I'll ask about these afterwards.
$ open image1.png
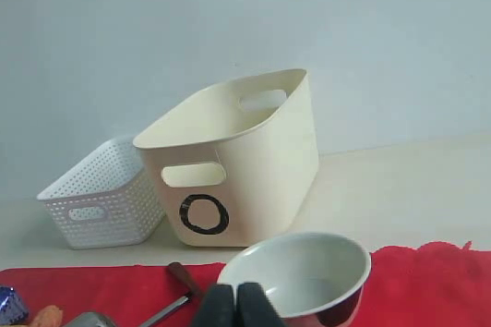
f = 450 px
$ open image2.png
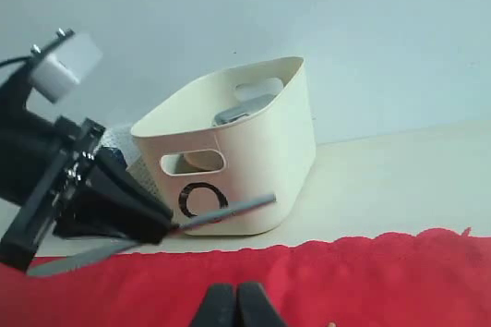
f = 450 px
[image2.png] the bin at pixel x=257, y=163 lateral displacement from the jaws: 3.4 cm right
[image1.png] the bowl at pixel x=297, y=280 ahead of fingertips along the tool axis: 26.3 cm
